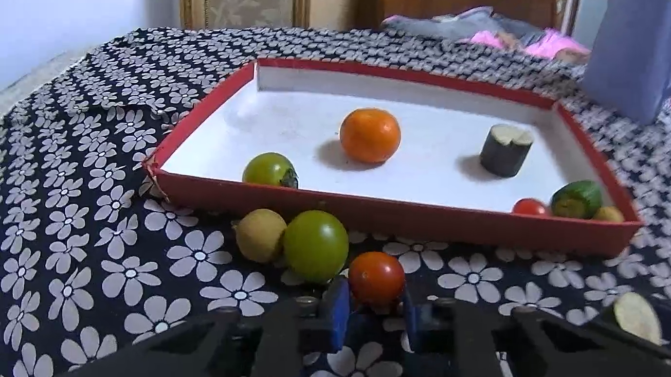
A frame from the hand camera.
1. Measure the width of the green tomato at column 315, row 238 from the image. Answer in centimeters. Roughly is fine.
3cm
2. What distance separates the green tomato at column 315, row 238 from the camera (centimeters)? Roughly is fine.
17cm
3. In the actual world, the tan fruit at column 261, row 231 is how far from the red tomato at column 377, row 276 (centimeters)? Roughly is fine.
7cm
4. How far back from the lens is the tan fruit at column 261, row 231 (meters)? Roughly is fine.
0.17m
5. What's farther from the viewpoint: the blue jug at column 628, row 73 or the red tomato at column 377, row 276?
the blue jug
